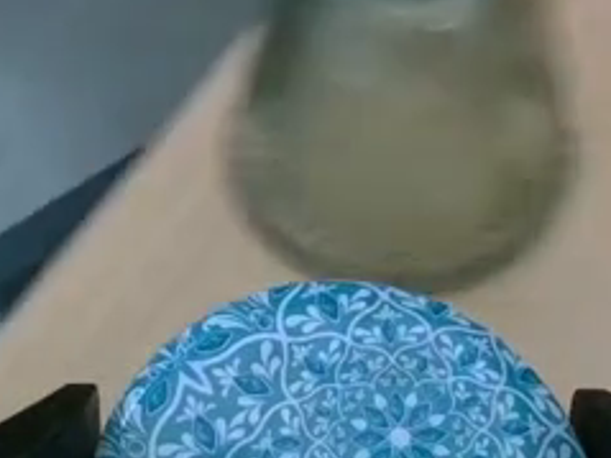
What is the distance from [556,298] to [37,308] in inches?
3.86

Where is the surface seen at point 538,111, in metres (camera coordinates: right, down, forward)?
(0.041, -0.021, 0.151)

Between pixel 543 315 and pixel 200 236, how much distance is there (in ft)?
0.22

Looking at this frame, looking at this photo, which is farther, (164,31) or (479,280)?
(164,31)

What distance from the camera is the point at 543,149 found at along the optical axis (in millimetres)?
155

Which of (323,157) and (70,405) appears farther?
(323,157)

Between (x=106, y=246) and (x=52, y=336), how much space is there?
2.1 centimetres

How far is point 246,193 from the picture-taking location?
16.2 centimetres

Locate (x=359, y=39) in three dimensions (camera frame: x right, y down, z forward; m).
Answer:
(0.008, -0.029, 0.131)

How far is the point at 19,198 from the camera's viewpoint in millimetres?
1343

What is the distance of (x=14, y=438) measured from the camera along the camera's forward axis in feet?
0.27

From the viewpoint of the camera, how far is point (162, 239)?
6.46 inches

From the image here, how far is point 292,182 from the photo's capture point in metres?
0.15

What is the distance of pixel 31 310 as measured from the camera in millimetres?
157

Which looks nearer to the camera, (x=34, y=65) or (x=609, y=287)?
(x=609, y=287)

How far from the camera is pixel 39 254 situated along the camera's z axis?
727mm

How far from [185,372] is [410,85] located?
59 mm

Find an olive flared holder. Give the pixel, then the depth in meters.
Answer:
[402,93], 0.133 meters
